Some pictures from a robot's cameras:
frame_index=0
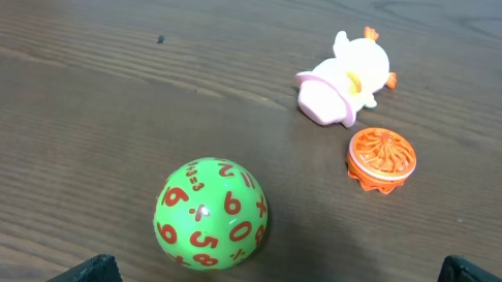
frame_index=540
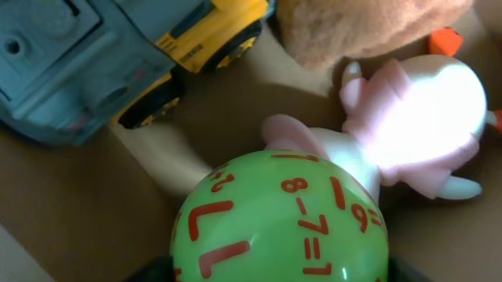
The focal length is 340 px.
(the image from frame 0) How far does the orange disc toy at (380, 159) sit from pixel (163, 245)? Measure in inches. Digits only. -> 6.4
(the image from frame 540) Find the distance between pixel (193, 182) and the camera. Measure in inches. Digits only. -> 6.9
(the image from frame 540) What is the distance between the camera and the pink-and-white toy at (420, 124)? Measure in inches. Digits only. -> 5.1
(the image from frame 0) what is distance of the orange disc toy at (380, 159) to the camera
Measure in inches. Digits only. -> 9.7
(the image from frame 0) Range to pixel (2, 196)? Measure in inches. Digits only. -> 9.6
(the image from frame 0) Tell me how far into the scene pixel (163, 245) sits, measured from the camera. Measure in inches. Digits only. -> 7.2
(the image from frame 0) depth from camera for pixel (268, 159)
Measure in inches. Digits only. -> 10.8
